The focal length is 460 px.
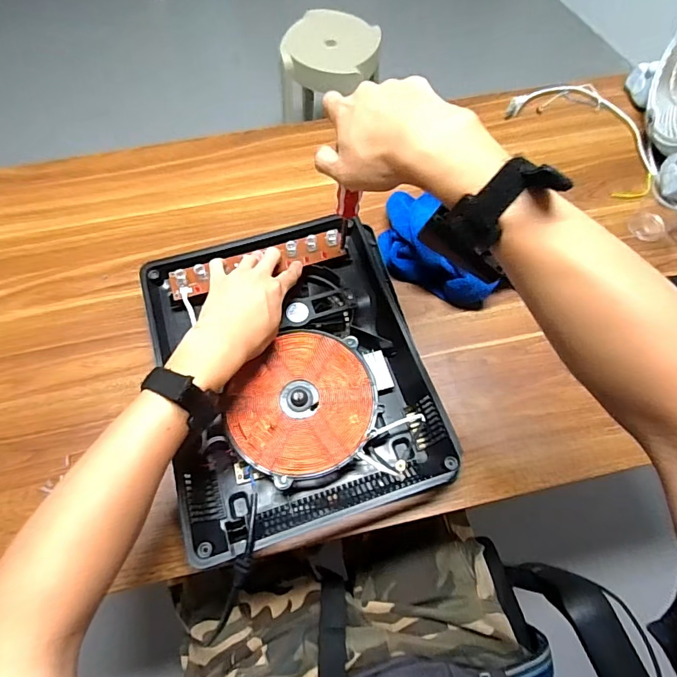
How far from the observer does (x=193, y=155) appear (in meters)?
0.699

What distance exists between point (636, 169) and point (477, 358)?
426mm

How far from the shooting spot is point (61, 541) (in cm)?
29.7

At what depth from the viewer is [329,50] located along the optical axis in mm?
1263

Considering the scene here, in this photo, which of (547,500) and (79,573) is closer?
(79,573)

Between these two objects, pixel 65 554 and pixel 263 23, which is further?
pixel 263 23

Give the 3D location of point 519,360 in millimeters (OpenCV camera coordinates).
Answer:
(218, 26, 553)

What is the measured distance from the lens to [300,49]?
49.30 inches

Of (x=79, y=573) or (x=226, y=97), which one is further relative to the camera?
(x=226, y=97)

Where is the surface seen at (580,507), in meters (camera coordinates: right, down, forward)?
(0.404, 0.283, 0.768)

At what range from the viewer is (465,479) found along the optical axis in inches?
19.70

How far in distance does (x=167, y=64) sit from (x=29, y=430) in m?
2.430

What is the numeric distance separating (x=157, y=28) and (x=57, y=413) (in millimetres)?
2409

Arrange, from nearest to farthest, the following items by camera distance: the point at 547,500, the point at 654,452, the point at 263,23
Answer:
the point at 654,452, the point at 547,500, the point at 263,23

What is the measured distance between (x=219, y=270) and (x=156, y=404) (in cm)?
16.9

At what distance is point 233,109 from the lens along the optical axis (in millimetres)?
2487

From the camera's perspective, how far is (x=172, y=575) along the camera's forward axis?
46.9cm

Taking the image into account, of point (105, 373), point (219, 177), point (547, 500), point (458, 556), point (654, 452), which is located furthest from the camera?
point (547, 500)

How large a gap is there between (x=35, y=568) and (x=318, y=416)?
0.845 feet

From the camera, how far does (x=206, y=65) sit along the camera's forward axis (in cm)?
236.5

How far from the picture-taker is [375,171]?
0.338 m

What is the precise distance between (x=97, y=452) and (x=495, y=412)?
0.405 metres

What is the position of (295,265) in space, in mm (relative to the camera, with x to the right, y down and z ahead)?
(-51, -87, 543)
